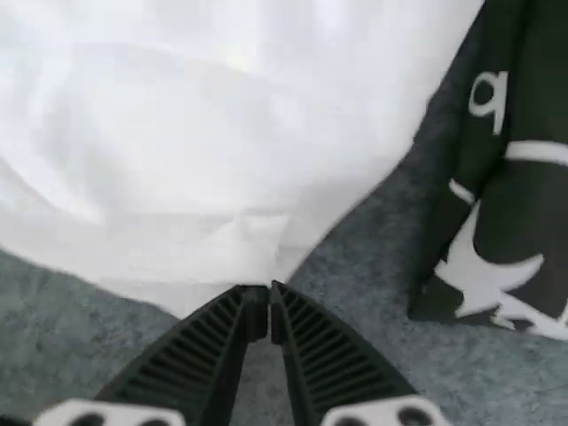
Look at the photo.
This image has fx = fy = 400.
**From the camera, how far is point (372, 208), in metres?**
0.145 m

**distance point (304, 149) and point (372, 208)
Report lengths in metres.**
0.036 m

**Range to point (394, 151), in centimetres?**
13.7 cm

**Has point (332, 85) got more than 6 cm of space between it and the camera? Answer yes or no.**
yes

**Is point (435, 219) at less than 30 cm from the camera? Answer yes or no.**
yes

